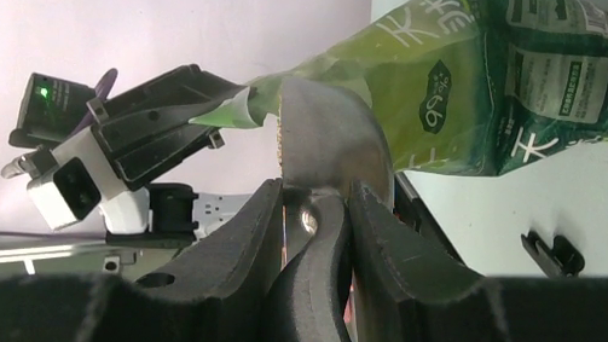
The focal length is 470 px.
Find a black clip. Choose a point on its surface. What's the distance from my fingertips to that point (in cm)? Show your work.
Where the fingertips would meet: at (317, 181), depth ≈ 14.9 cm
Black clip: at (563, 260), depth ≈ 39.6 cm
Forward = object depth − fingertip depth = 39.6 − 14.9 = 24.7 cm
Right of the fingertips ≈ 20.6 cm
Down from the fingertips ≈ 9.5 cm
Straight-line distance = √(forward² + right² + down²) = √(24.7² + 20.6² + 9.5²) = 33.5 cm
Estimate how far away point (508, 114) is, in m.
0.345
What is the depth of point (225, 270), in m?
0.075
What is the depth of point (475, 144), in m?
0.319
